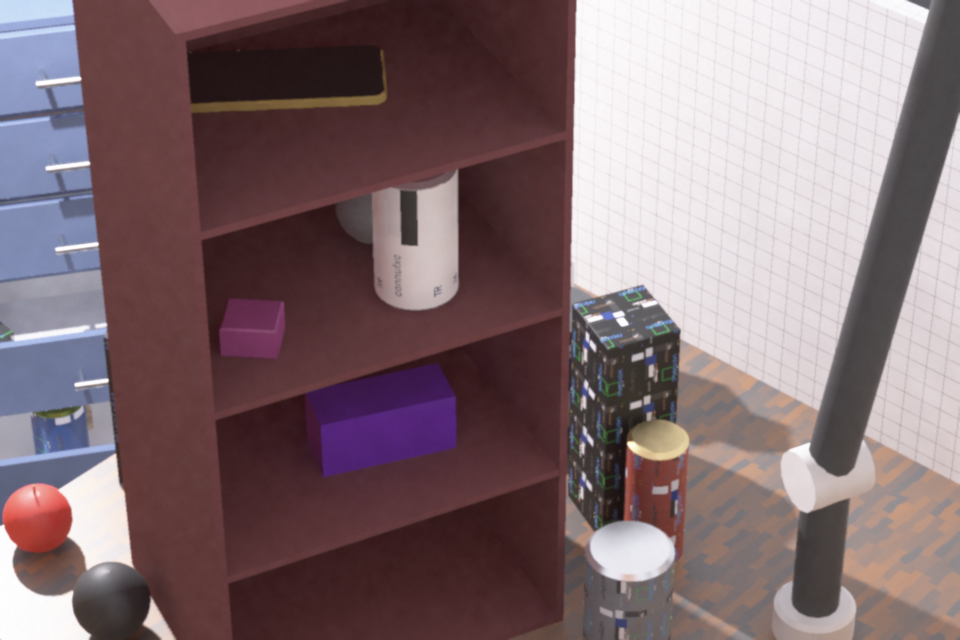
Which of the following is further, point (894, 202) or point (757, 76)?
point (757, 76)

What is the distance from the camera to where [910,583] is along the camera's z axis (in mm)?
2396

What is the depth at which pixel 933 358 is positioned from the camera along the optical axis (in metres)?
2.450

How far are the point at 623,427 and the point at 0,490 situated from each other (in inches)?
56.93

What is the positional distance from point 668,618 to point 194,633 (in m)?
0.394

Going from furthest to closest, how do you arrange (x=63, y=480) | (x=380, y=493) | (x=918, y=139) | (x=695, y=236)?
(x=63, y=480) → (x=695, y=236) → (x=380, y=493) → (x=918, y=139)

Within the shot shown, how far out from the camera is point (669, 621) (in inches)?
90.64

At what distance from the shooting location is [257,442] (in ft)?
7.487

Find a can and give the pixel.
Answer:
[628, 583]

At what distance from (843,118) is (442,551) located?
1.694 feet

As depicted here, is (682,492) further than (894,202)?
Yes

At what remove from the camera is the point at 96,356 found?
3.603 metres

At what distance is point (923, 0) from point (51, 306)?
1.738 metres

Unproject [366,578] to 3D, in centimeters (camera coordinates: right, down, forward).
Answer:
(-9.9, 22.5, 239.2)

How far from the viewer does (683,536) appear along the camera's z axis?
2.406 m

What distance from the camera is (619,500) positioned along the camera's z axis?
241.5 centimetres

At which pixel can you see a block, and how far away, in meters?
(380,419), 2.231 meters

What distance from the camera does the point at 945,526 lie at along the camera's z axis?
2455mm

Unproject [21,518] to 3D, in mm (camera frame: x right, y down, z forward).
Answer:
(-400, 173, 2396)
